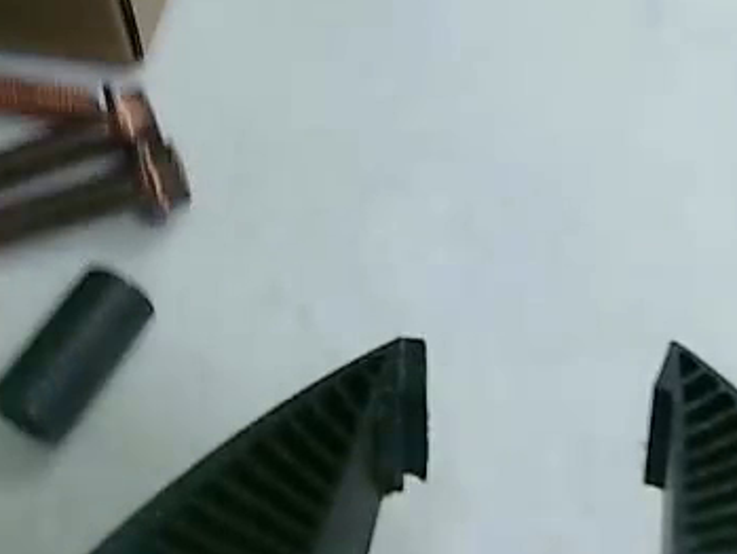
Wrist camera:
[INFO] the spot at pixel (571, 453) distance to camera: 20.9 centimetres
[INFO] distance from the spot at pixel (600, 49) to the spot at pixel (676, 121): 3.2 centimetres
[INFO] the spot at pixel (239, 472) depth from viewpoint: 10.8 centimetres
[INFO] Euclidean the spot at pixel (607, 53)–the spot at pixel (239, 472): 19.8 centimetres
